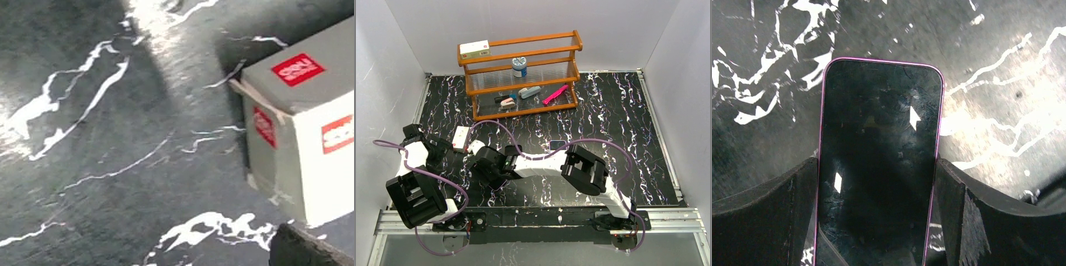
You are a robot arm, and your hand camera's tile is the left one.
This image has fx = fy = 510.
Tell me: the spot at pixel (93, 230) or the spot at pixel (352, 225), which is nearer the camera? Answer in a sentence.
The spot at pixel (93, 230) is closer to the camera.
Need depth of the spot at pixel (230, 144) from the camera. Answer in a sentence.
I'd say 19.1 cm.
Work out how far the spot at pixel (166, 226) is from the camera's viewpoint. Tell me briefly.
Approximately 20.2 cm.
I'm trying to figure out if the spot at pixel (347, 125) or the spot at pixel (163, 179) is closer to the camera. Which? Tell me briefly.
The spot at pixel (347, 125), it seems.
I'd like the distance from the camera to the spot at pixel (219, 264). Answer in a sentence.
The spot at pixel (219, 264) sits about 22.9 cm away.
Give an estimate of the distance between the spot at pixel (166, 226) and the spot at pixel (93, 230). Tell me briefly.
Best guess: 3.1 cm.
